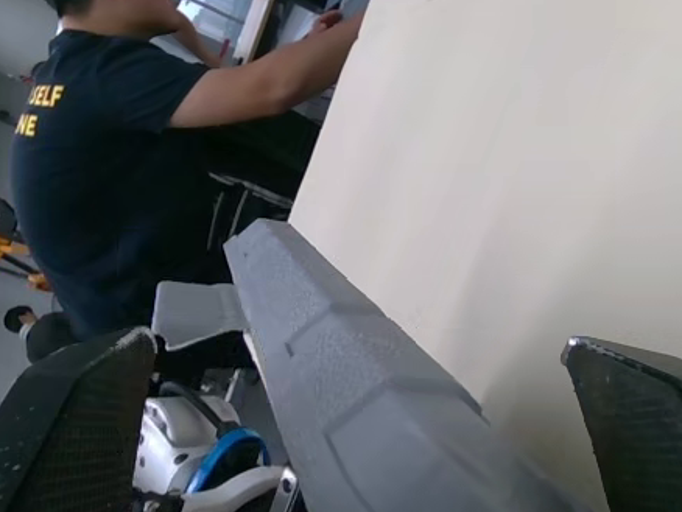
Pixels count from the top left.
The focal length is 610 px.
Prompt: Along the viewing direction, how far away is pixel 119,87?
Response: 93.4 cm

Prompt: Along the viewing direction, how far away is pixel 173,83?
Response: 93.7 cm

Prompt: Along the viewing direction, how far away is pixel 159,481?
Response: 28.8 cm

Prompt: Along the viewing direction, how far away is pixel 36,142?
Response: 94.3 cm

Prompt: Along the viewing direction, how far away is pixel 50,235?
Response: 96.1 cm

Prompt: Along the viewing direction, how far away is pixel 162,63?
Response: 94.9 cm

